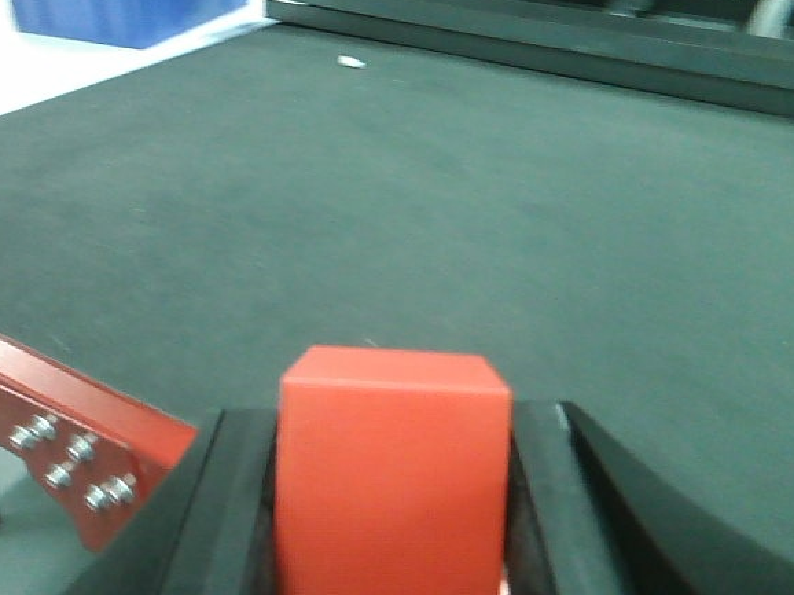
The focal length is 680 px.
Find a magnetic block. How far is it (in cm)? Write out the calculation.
Pixel: (396, 436)
Opposite edges: (278, 477), (505, 490)
Span in the image = sqrt((505 - 278)**2 + (490 - 477)**2) = 227 px
True span ~ 3.4 cm
Distance = focal length * true span / span in the image = 680 * 3.4 / 227 = 10.2 cm
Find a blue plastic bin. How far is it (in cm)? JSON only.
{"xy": [132, 3], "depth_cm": 120.6}
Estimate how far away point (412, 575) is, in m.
0.104
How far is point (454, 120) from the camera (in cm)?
91.2
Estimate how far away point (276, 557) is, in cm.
10.1
